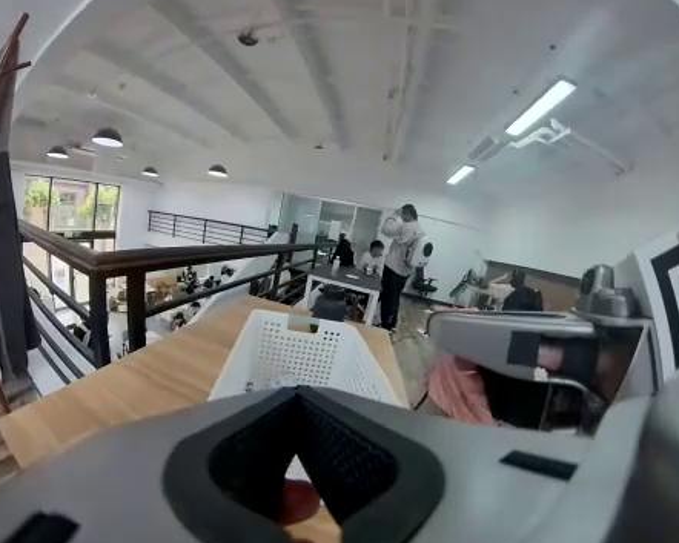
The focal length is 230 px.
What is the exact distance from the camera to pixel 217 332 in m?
0.76

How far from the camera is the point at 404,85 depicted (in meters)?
2.76

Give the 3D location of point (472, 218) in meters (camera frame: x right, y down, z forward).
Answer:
(3.549, -1.389, 5.865)

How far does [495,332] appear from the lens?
124mm

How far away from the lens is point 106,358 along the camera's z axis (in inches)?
19.64

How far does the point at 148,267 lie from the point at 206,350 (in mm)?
371

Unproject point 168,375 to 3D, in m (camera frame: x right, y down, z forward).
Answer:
(-0.428, 0.271, 0.458)

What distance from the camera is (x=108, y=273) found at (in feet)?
1.58

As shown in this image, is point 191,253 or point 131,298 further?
point 191,253

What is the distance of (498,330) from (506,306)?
3.37 meters

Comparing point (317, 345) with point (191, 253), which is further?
point (191, 253)

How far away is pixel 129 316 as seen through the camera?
60.7cm

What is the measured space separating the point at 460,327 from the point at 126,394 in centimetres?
62.4

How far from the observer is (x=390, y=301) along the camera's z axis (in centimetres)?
335.7

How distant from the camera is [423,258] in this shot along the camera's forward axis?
10.454ft

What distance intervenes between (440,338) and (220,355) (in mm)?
673

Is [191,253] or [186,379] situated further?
[191,253]

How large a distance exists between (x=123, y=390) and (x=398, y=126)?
5091 mm

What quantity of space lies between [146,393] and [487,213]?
7218 millimetres

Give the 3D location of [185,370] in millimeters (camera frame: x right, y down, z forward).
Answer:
(-403, 270, 500)

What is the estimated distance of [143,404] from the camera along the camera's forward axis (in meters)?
0.34
